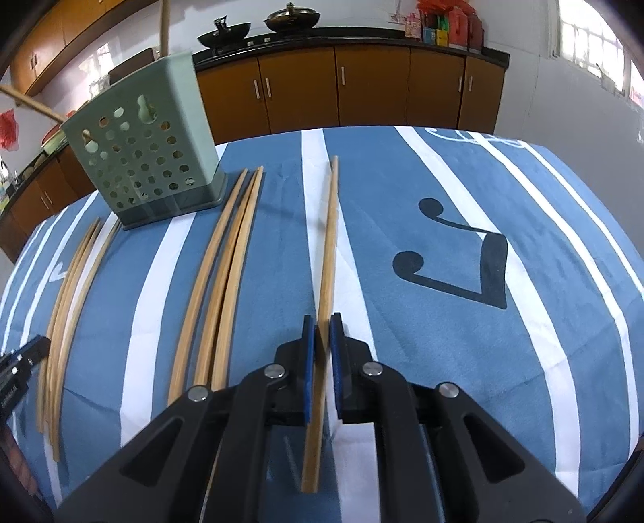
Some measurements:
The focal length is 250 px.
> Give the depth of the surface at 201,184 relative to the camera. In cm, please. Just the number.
19.2
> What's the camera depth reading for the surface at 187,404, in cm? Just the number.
5.5
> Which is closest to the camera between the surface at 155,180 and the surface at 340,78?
surface at 155,180
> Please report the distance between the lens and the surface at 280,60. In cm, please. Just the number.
89.0
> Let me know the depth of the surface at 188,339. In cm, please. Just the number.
12.7
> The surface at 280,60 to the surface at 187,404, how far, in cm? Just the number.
132.7
